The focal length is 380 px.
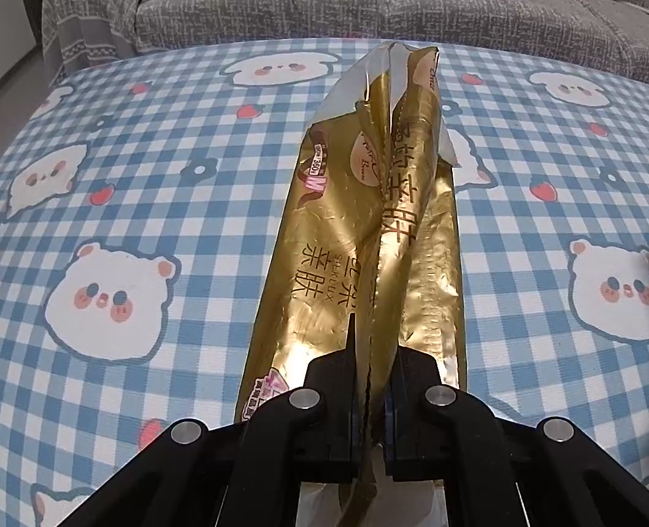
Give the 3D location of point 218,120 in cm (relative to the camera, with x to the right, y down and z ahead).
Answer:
(-9.6, -12.3, 30.5)

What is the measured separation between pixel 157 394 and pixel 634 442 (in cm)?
26.4

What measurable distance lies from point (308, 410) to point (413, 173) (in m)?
0.060

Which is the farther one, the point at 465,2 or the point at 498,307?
the point at 465,2

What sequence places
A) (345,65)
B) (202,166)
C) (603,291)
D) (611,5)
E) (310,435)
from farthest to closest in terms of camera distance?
1. (611,5)
2. (345,65)
3. (202,166)
4. (603,291)
5. (310,435)

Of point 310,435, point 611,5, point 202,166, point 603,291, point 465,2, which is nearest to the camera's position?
point 310,435

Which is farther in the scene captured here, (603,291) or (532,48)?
(532,48)

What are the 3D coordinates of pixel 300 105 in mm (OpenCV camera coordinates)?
(-23, -138, 311)

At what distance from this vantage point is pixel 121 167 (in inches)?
10.97

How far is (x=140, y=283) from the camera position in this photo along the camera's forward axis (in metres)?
0.217

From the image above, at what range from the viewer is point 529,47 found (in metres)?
0.697

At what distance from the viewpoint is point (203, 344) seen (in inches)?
7.68

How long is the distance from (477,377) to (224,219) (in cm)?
18.0

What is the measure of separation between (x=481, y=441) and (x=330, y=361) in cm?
4.1

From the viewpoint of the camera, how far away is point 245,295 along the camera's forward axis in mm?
210

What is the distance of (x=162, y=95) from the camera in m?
0.339

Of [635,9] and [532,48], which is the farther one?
[635,9]

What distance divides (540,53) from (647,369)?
857 mm

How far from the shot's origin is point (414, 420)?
7.1 cm

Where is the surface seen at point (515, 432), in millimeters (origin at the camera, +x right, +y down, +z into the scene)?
(39, 37, 67)

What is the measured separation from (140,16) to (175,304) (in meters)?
0.880

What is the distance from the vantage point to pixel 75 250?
0.767 feet

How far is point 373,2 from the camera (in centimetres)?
68.3
